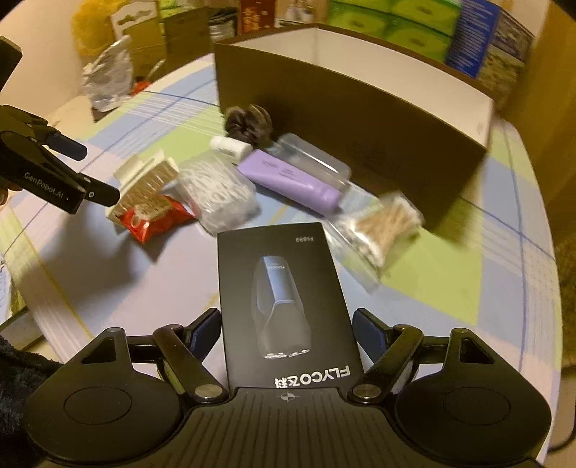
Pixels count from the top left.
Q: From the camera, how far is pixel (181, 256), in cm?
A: It's roughly 22.5 centimeters from the lens.
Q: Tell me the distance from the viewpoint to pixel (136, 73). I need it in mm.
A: Roughly 918 millimeters.
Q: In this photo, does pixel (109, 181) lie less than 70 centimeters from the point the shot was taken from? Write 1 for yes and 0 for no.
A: 1
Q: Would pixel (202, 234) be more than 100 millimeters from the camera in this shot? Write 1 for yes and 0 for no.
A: 1
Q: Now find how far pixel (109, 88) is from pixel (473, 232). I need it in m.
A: It comes to 1.304 meters.
